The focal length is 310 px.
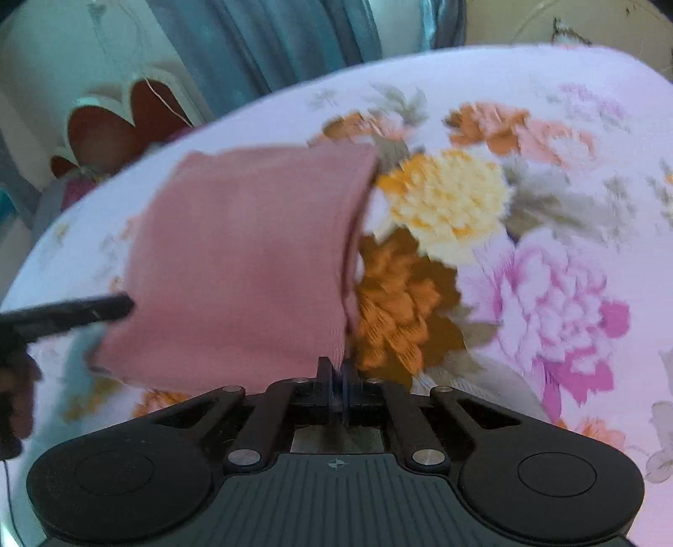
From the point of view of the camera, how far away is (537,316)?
0.518 ft

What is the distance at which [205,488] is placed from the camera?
1.74 inches

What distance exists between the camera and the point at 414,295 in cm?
19.7

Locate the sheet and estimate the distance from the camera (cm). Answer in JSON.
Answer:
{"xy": [546, 272], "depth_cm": 17.0}

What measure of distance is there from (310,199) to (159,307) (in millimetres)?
134

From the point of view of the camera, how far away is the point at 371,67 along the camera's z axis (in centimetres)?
43.3

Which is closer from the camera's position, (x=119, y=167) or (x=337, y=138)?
(x=337, y=138)

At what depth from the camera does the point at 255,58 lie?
1043mm

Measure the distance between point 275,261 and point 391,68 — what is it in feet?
1.390

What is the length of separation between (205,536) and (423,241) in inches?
8.45

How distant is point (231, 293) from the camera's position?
0.621 ft

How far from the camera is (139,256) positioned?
240 millimetres

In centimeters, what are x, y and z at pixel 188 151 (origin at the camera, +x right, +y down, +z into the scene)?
(-27.5, -26.0, 49.7)

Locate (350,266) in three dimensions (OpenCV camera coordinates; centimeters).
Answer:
(0.9, -1.7, 21.5)

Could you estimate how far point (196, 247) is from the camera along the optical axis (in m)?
0.220

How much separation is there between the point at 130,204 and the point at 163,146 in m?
1.216

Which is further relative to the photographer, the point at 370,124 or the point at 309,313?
the point at 370,124

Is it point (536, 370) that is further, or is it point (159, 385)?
point (159, 385)

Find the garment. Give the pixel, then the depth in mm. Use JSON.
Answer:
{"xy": [252, 261], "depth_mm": 195}
